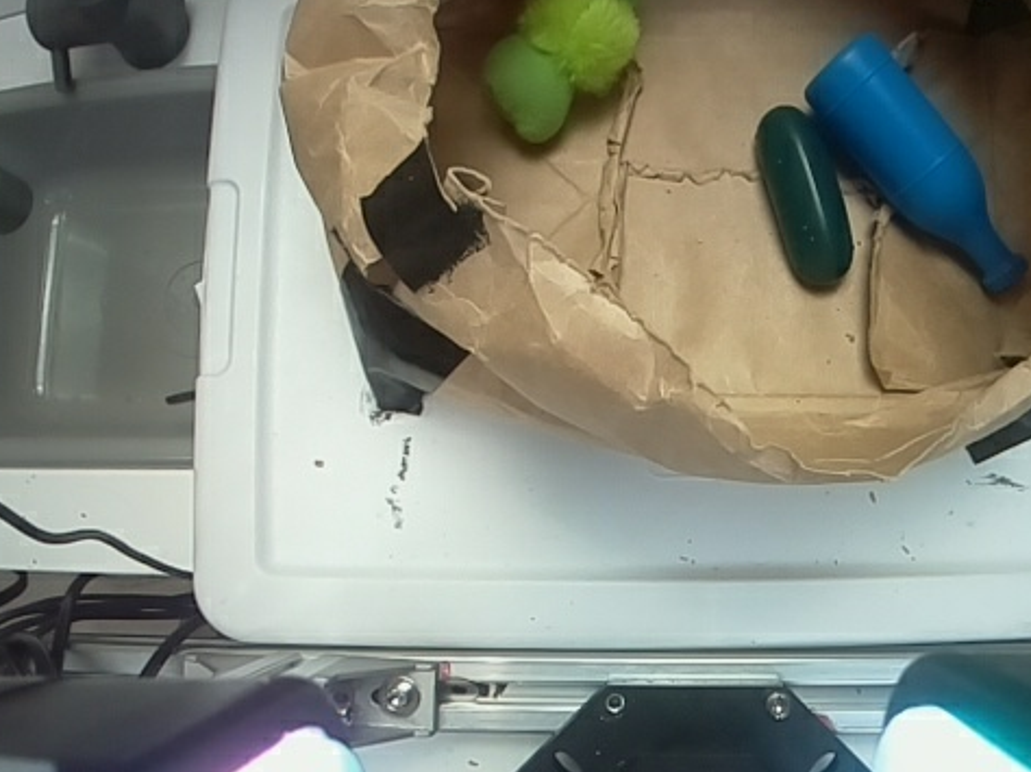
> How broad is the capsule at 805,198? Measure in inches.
Just about 1.1 inches.
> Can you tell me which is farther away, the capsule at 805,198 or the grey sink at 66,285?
The grey sink is further.
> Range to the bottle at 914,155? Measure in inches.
About 10.2 inches.
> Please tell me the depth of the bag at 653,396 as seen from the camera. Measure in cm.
16.4 centimetres, roughly.
